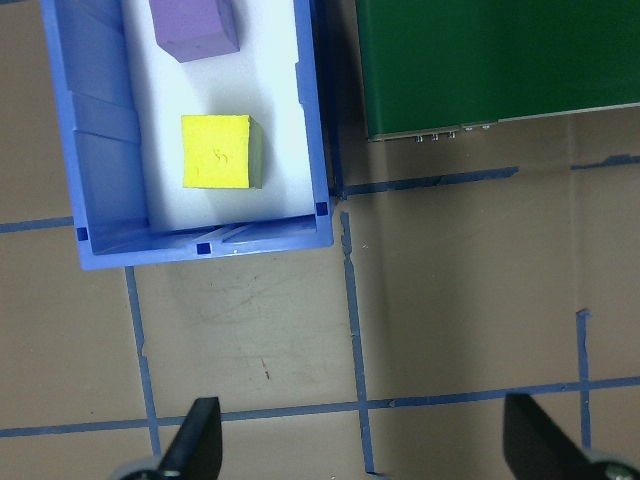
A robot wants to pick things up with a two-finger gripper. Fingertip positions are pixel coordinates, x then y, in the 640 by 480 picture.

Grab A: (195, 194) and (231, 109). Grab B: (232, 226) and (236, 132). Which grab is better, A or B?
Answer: A

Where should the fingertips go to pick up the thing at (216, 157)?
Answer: [[214, 109], [217, 198]]

